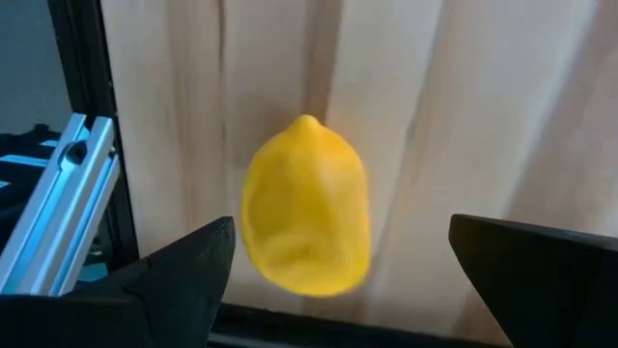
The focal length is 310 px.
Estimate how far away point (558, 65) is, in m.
0.118
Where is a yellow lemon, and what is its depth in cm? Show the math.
Position in the image: (303, 206)
Endpoints: (305, 115), (305, 294)
Size in pixels = 294 - 115 = 179 px
True size ~ 7.0 cm
Distance from the camera = focal length * true size / size in pixels = 310 * 7.0 / 179 = 12.1 cm
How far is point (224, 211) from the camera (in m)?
0.157
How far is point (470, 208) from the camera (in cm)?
14.6
